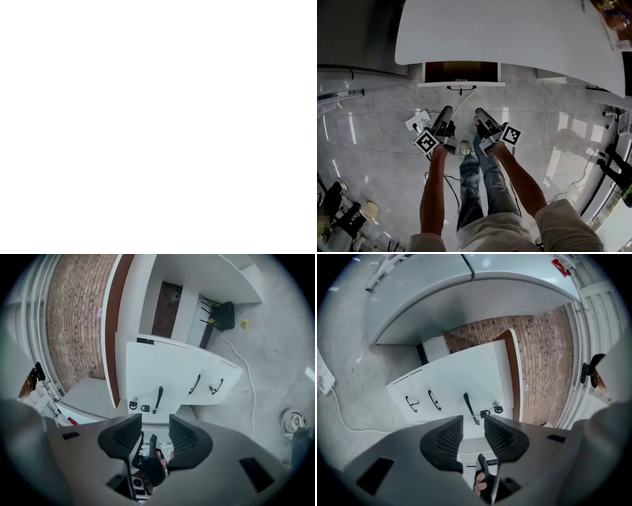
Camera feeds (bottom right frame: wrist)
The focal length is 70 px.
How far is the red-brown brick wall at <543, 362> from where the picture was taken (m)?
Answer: 0.799 m
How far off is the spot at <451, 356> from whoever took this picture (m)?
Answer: 0.261 m
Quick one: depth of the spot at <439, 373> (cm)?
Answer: 28.0 cm
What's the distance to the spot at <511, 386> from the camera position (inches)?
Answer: 11.9 in
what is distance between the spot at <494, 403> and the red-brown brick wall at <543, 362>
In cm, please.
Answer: 103.3 cm
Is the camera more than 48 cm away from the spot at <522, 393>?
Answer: No
